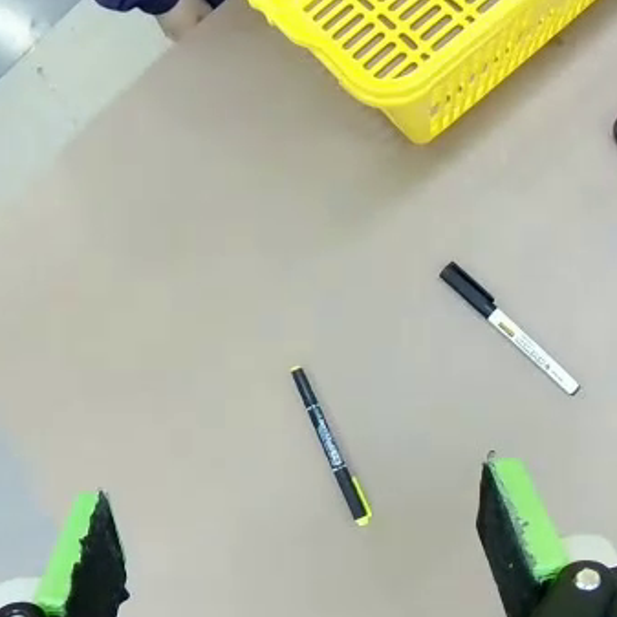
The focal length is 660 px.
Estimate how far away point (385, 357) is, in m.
0.507
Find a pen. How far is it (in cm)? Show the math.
Location: (328, 445)
Edges: (296, 369), (367, 524)
Size in the image = √((367 - 296)² + (524 - 369)²) = 170 px
Actual size ≈ 13.5 cm
Distance from the camera = focal length · actual size / size in the image = 660 · 13.5 / 170 = 52.4 cm
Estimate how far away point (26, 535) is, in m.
1.595
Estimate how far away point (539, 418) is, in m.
0.468
